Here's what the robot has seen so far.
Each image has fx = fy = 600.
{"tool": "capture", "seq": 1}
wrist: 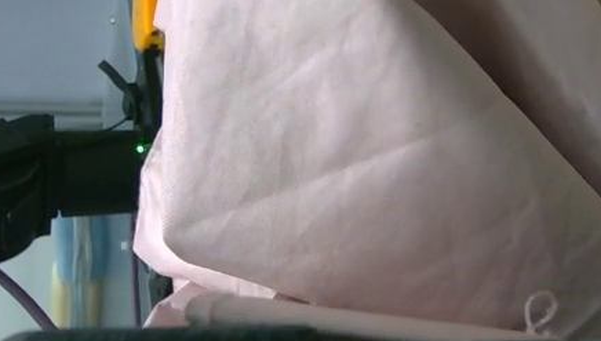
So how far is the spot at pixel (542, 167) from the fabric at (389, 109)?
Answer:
Around 0.9 in.
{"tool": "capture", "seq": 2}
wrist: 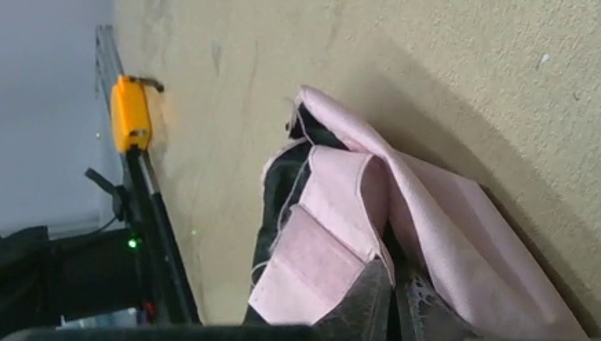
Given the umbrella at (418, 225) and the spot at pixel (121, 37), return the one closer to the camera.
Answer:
The umbrella at (418, 225).
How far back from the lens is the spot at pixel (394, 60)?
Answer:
Around 6.3 in.
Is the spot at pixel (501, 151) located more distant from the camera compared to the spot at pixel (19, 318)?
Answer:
No.
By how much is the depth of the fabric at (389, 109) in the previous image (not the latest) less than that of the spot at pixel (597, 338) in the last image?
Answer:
1.0 in.
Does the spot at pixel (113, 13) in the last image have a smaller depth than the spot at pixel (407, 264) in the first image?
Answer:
No.
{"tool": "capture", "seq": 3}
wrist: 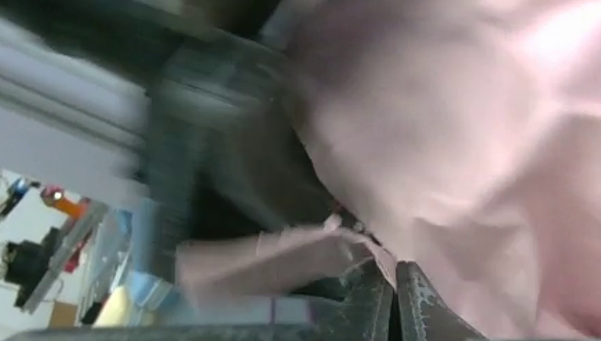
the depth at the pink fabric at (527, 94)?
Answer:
Around 5.8 in.
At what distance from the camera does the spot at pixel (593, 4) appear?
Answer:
Around 5.8 in.
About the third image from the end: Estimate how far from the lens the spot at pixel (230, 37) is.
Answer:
Around 3.7 in.
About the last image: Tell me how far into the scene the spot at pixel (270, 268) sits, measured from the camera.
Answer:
Around 7.1 in.
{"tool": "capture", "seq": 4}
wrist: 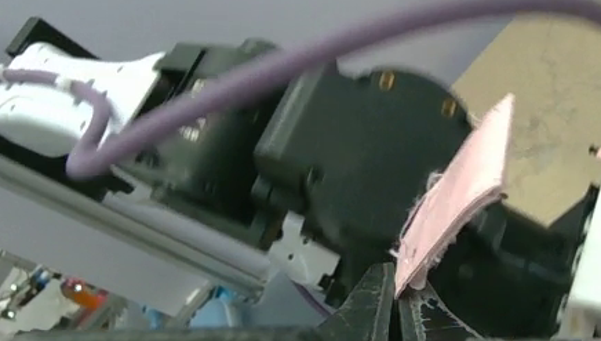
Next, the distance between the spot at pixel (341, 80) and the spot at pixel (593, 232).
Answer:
Around 3.7 in.
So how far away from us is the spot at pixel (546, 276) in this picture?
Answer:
Around 9.1 in.
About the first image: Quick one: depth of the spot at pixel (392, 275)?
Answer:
Around 3.3 in.
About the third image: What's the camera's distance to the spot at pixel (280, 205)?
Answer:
Around 6.4 in.
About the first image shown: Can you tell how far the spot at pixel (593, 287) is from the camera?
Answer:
Around 3.1 in.
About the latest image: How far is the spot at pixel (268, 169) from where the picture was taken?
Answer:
Around 7.9 in.
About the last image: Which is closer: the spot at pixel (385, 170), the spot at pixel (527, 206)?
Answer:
The spot at pixel (385, 170).
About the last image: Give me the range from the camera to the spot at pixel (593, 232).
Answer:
Around 7.2 in.
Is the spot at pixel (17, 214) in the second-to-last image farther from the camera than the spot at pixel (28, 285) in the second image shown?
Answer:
Yes.
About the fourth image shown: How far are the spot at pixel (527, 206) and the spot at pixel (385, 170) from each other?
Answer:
Around 18.3 in.
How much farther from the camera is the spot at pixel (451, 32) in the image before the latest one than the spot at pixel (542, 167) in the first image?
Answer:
3.2 in.
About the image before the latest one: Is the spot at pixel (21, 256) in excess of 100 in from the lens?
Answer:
No.
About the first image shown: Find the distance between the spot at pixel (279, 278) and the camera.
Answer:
Around 3.6 in.
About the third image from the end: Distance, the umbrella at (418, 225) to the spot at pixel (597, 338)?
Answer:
Around 1.6 in.
